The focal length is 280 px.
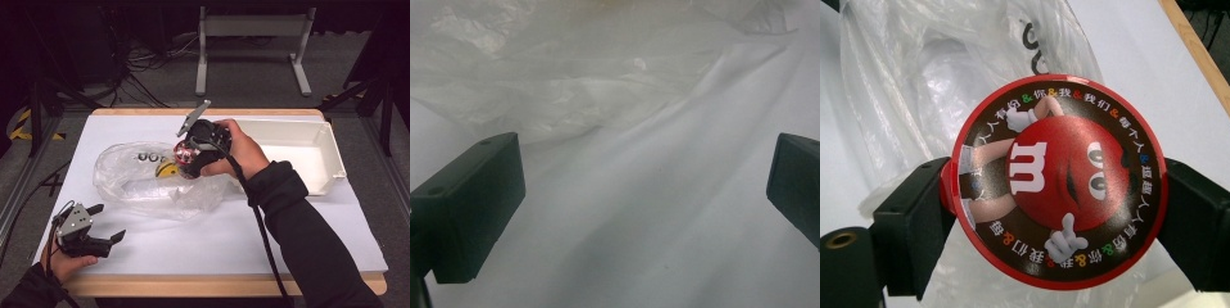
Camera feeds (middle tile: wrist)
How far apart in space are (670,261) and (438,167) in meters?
0.131

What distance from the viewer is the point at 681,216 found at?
12.5 centimetres

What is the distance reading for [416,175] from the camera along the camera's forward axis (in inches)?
6.02

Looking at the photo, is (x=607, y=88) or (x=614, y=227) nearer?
(x=614, y=227)

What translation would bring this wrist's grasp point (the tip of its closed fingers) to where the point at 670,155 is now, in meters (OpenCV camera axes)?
(0.015, -0.001, 0.036)

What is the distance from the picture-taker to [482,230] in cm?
7.4

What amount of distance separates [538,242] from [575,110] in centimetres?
8.0

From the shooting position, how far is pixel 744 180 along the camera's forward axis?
134 millimetres

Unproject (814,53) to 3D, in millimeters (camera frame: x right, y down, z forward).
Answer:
(144, -73, 193)

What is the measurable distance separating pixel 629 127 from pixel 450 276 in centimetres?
11.5

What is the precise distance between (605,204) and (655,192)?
0.081 ft

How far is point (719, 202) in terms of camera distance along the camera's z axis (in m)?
0.127

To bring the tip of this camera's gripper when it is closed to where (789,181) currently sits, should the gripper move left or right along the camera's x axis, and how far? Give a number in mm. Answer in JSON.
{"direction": "right", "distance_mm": 33}

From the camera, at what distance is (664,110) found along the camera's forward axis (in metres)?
0.168

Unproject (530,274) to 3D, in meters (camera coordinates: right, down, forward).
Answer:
(-0.035, 0.049, 0.115)

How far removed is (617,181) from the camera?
0.140 metres

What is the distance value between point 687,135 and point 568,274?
94 millimetres

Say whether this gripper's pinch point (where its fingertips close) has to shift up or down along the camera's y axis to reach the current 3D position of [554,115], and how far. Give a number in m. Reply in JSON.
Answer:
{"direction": "up", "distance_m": 0.025}

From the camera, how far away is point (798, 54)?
193 millimetres

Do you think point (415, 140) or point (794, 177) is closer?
point (794, 177)

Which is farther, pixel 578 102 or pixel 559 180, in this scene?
pixel 578 102

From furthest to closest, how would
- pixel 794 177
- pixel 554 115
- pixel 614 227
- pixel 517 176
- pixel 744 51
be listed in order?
pixel 744 51
pixel 554 115
pixel 614 227
pixel 517 176
pixel 794 177

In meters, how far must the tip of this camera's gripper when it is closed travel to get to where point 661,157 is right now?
0.037

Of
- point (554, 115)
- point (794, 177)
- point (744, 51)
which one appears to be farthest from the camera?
point (744, 51)

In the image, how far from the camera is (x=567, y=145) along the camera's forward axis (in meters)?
0.157

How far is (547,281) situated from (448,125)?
0.397ft

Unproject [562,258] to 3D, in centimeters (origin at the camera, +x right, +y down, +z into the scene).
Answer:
(-2.2, 4.4, 11.8)
